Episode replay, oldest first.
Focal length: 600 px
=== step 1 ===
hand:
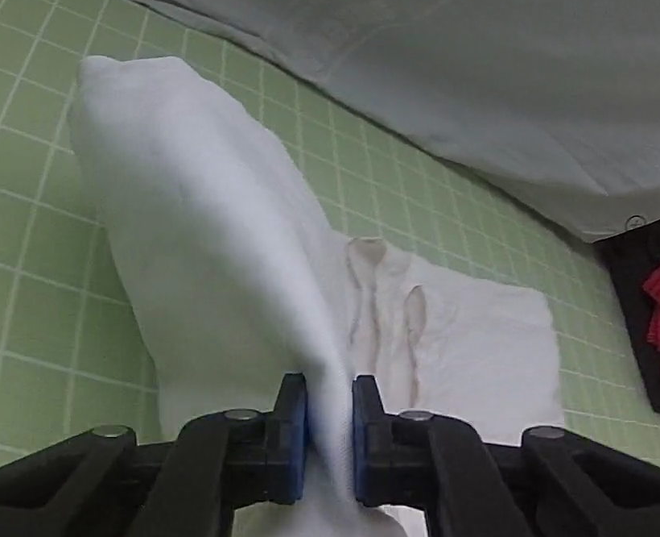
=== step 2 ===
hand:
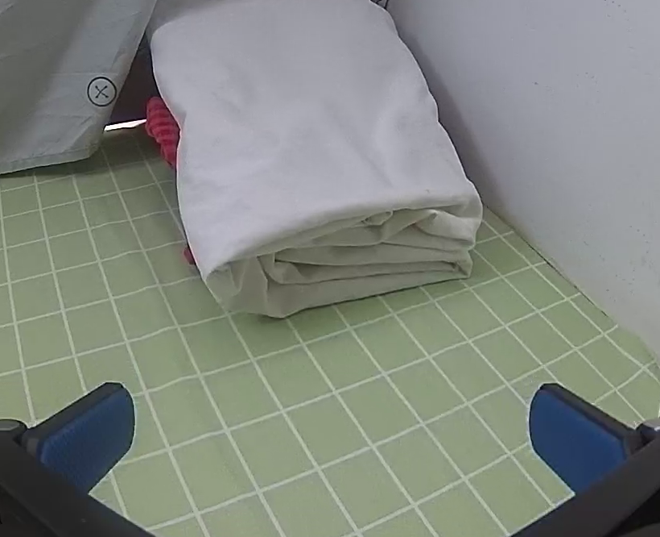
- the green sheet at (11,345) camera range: 38.0 cm
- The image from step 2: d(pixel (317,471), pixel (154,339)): 14.9 cm
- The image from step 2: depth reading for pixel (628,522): 6.7 cm
